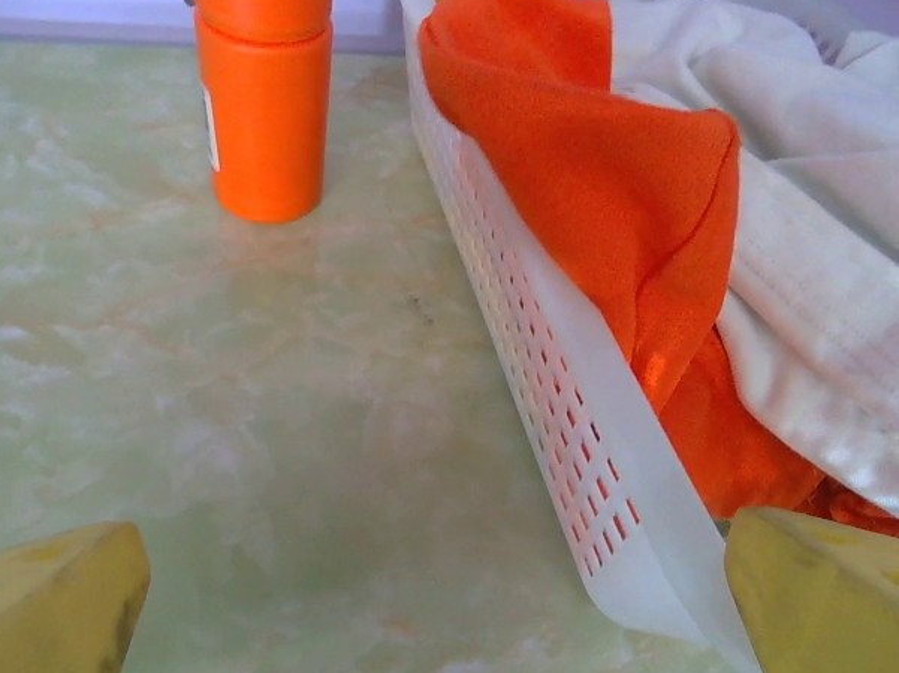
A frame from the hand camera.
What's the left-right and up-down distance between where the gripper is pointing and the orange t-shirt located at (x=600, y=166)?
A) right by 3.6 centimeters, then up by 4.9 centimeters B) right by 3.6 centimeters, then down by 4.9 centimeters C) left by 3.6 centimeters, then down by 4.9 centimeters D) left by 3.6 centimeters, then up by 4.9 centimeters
A

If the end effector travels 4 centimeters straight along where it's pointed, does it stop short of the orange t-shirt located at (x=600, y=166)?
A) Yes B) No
A

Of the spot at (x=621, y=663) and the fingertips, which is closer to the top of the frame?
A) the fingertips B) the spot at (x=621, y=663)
A

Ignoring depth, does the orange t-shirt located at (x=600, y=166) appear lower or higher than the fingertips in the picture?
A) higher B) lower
A

